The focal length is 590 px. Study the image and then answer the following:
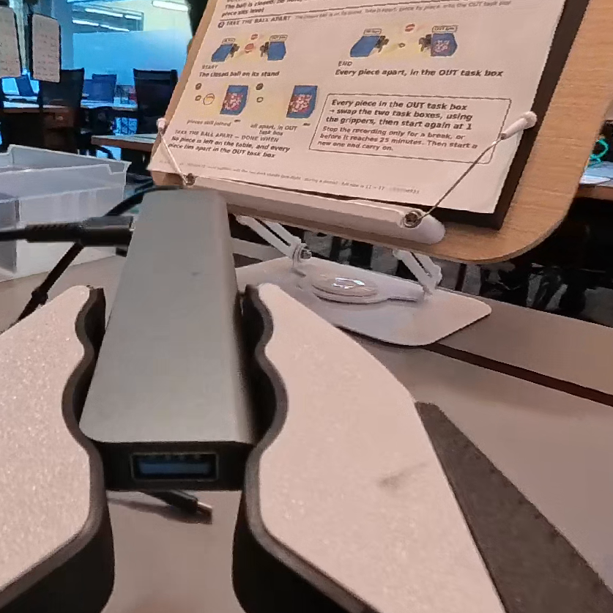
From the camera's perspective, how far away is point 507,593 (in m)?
0.071

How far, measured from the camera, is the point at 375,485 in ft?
0.269

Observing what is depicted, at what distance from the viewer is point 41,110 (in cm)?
323.4

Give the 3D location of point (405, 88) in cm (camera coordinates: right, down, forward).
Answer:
(6.0, -15.3, 44.9)

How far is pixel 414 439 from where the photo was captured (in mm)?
92

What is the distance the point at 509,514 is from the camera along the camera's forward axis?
0.082 meters

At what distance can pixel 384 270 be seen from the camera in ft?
8.058

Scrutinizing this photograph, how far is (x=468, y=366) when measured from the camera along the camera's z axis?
459 mm

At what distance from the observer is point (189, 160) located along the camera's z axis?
49.9 centimetres

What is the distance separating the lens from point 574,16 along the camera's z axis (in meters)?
0.421

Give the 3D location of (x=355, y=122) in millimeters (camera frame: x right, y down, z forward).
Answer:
(27, -133, 456)
